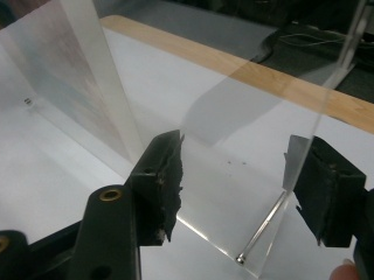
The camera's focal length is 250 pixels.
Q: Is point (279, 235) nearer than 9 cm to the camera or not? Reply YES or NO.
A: NO.
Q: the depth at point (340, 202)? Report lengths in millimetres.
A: 68 mm.
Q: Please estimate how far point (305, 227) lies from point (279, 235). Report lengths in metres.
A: 0.024 m.
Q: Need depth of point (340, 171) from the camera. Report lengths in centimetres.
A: 6.8 cm.
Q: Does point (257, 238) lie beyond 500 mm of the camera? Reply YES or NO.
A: NO.
